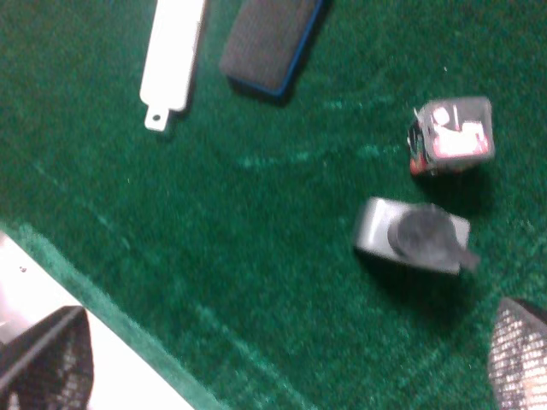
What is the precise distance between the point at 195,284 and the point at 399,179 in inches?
7.45

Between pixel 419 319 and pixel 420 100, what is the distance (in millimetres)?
177

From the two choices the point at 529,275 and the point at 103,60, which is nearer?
the point at 529,275

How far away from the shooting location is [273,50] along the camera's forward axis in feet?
1.335

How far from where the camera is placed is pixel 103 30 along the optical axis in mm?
445

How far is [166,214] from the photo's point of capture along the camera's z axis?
0.434 m

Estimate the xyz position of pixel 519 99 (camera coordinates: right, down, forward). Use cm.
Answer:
(19.9, -8.8, 41.9)

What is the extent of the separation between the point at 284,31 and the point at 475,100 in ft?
0.509

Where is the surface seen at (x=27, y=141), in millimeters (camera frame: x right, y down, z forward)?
(-209, -58, 446)

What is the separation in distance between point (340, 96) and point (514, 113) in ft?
0.458

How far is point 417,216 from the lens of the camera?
0.286m

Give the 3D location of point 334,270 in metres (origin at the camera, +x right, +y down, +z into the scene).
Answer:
(0.052, 0.051, 0.421)

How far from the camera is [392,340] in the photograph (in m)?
0.415

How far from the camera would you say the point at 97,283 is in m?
0.435

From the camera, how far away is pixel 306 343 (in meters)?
0.419

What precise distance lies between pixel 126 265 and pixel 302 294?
0.150 m

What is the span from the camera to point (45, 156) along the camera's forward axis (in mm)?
444

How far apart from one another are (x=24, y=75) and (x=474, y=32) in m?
0.381

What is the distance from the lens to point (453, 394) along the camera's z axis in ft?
1.343
